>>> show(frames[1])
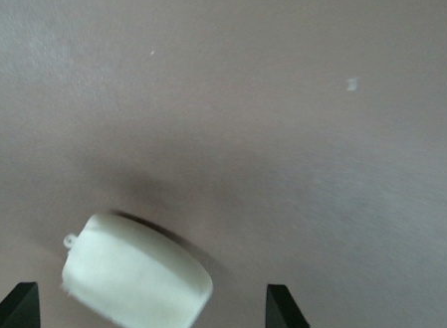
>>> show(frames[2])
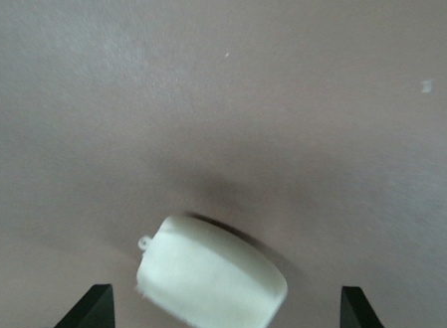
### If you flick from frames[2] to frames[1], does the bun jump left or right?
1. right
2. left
2.

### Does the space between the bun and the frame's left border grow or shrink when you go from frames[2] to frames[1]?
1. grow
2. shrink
2.

